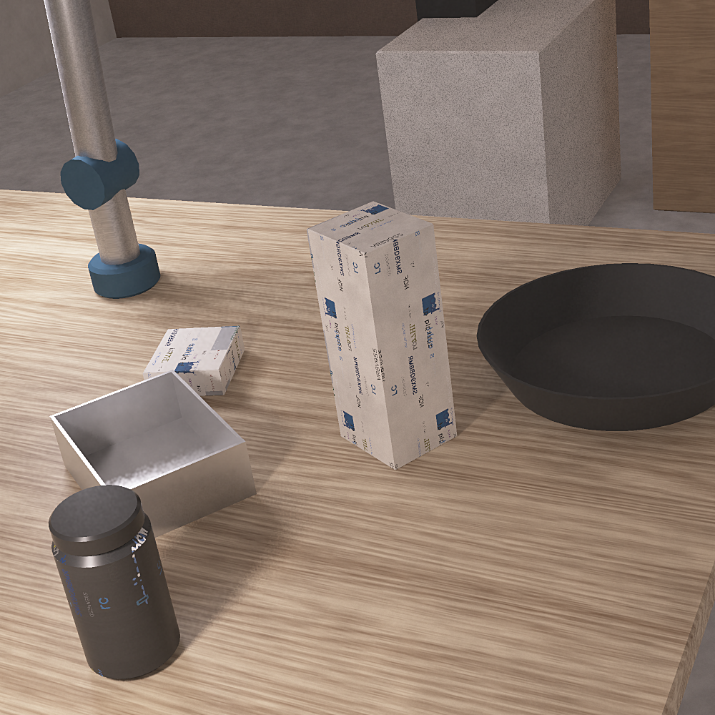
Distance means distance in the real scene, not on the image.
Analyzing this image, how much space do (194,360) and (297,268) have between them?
0.249 meters

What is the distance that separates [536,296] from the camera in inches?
45.39

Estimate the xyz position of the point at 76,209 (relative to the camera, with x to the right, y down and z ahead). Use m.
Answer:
(-0.361, -0.191, 1.607)

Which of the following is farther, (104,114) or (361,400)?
(104,114)

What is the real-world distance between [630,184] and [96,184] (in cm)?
203.0

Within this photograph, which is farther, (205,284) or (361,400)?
(205,284)

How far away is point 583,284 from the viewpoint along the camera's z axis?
1.164m

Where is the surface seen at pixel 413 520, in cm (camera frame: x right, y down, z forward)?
(4.2, 12.2, 93.7)

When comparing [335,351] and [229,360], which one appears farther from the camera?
[229,360]

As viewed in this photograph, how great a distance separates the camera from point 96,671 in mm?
825

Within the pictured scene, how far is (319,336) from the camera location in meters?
1.213

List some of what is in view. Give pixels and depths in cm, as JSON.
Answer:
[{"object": "bin", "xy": [155, 445], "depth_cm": 107.2}]

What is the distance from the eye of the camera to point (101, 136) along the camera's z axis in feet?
4.188

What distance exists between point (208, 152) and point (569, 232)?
2492 mm

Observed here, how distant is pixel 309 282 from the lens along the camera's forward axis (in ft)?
4.336

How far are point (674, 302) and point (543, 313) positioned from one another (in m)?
0.118

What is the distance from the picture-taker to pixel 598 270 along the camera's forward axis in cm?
116.4

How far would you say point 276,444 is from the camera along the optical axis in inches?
41.50
